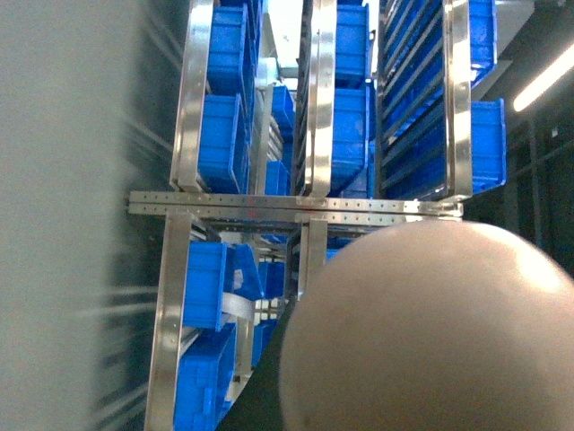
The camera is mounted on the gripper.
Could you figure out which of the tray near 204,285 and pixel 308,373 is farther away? tray near 204,285
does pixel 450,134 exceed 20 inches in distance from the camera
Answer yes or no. Yes.
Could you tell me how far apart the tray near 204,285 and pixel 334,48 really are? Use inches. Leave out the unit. 43.8
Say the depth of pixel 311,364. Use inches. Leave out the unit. 2.9
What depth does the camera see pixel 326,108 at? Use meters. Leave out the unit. 1.440
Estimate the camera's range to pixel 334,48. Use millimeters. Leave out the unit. 1512
